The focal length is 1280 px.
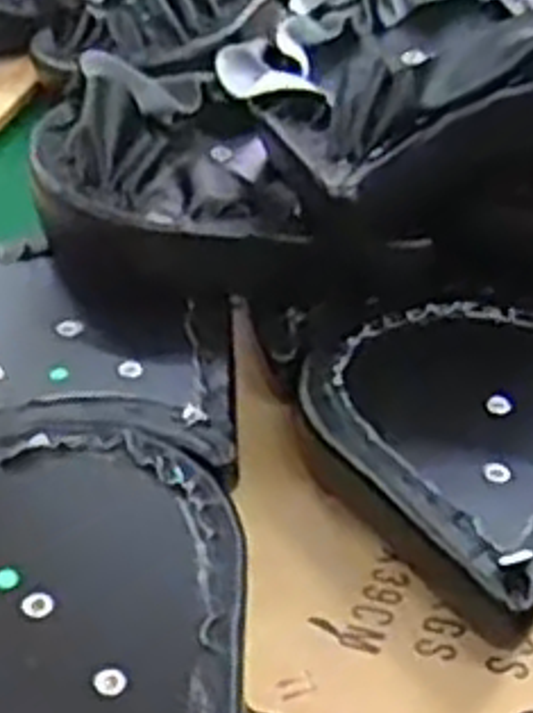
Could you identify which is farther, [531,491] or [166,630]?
[531,491]

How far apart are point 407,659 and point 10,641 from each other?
0.17 metres

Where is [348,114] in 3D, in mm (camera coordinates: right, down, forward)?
(40, -114, 632)

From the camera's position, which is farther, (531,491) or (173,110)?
(173,110)

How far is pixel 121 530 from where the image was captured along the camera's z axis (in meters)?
0.58

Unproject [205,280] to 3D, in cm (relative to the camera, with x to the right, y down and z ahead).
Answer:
(-3.4, -4.2, 75.6)

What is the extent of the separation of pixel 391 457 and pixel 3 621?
7.59 inches

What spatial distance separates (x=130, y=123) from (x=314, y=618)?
306mm

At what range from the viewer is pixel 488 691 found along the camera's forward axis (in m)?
0.55

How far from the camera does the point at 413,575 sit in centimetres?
60.3

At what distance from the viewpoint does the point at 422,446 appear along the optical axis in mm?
619

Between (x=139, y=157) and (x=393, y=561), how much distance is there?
0.865 feet

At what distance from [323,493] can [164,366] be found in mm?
107

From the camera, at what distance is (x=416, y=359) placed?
667 mm

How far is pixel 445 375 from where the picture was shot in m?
0.66

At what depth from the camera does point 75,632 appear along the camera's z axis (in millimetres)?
541

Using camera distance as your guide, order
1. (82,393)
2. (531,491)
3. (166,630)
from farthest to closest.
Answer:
(82,393), (531,491), (166,630)

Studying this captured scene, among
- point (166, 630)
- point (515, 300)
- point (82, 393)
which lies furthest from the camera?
point (515, 300)

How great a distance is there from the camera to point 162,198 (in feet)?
2.37

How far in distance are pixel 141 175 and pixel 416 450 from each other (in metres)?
0.22

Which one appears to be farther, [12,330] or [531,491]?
[12,330]

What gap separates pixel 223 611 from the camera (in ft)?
1.77

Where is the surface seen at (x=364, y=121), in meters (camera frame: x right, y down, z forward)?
(0.047, -0.110, 0.624)
